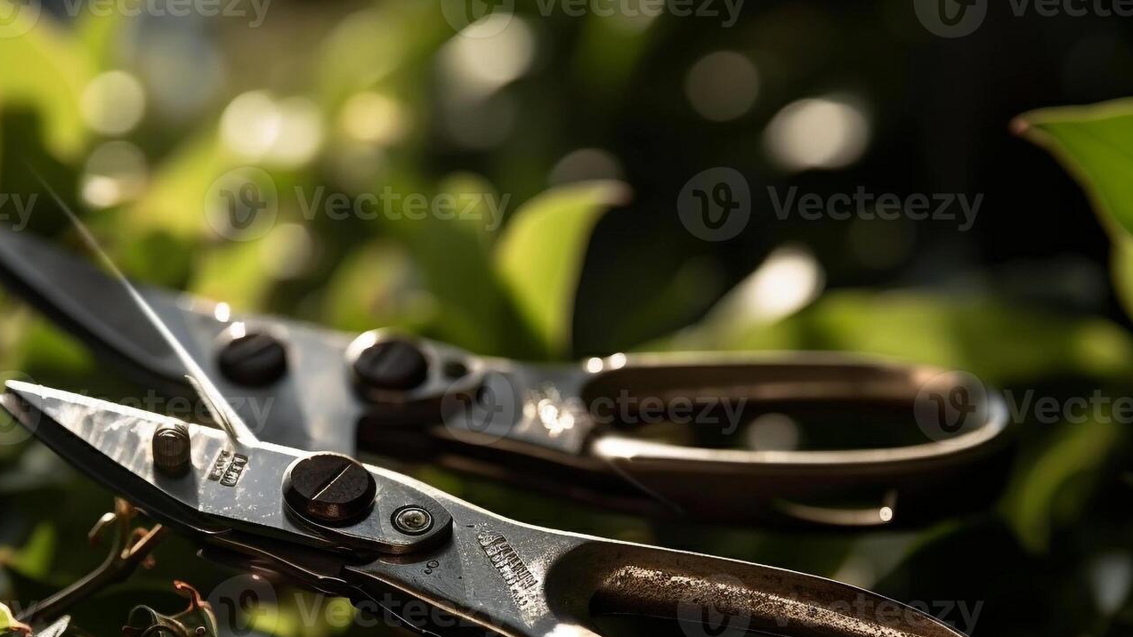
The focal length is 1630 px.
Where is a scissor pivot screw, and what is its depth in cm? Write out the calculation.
Location: (329, 489)
Edges: (286, 481), (374, 495)
Apparent span = √((374 − 286)² + (495 − 481)²) = 89 px
Physical span ≈ 1.7 cm
Depth = focal length × physical span ÷ apparent span = 1630 × 1.7 ÷ 89 = 31.1 cm
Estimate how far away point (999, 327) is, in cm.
40.2
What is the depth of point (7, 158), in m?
0.40
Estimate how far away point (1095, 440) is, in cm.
37.9
